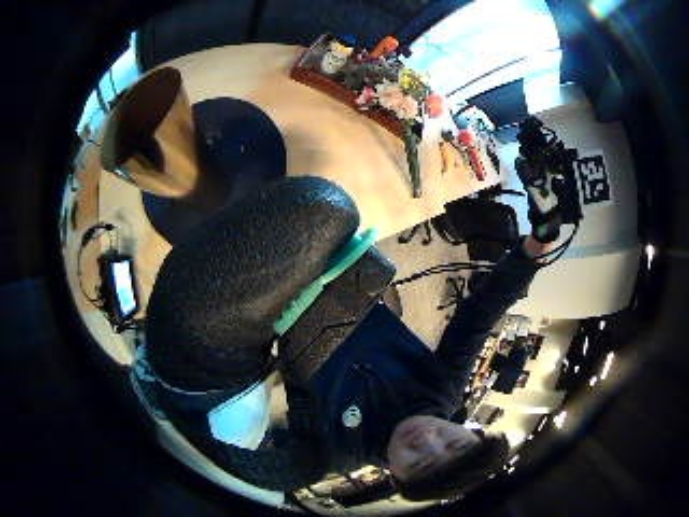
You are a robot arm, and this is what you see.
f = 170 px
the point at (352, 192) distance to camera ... 46.9 centimetres
